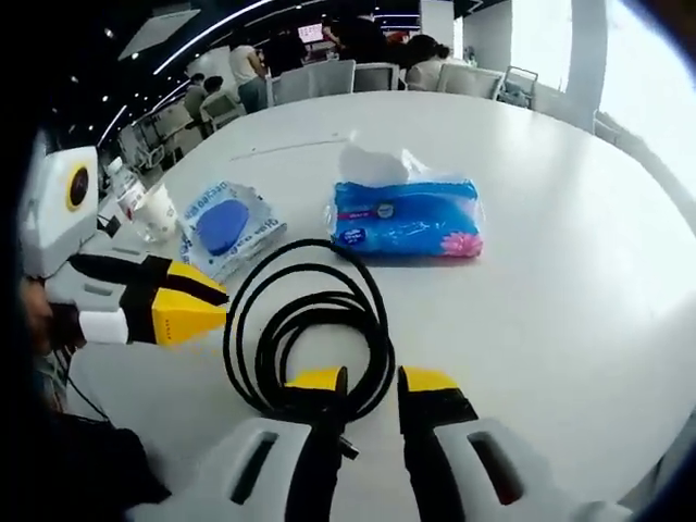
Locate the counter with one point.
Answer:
(566, 294)

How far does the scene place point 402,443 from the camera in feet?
0.387

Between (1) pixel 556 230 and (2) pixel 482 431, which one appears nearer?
(2) pixel 482 431

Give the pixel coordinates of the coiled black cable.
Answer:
(308, 333)

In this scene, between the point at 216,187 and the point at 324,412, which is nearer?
the point at 324,412

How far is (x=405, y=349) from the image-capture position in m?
0.158

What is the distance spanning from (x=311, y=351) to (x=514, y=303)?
173 mm

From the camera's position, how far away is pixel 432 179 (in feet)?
0.615

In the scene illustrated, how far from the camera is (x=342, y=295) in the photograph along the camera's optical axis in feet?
0.599

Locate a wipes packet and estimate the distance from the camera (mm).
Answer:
[225,230], 243 mm

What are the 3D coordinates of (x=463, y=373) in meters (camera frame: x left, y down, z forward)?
(-0.070, 0.077, 0.142)

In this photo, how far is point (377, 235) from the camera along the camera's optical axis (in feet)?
0.625

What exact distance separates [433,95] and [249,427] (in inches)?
40.49

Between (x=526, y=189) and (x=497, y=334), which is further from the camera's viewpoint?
(x=526, y=189)

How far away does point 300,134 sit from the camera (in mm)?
463

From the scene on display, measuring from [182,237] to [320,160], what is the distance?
0.257m

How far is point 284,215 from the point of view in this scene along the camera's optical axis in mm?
264

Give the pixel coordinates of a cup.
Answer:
[153,216]

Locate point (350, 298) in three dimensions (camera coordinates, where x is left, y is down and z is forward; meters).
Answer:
(0.012, 0.026, 0.181)

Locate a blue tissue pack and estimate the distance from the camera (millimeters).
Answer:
(407, 214), 200 millimeters

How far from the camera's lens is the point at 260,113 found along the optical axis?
2.639 feet

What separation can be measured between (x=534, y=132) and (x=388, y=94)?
1.867 feet
